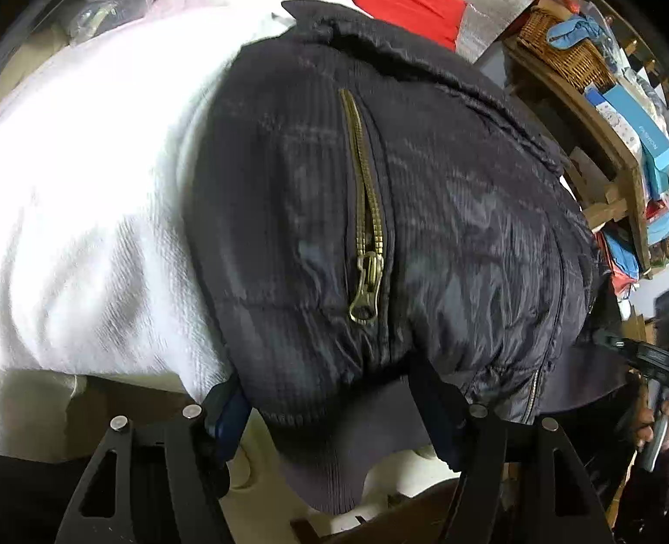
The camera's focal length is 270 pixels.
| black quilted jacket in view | YES |
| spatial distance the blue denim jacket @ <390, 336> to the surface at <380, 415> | not in the image |
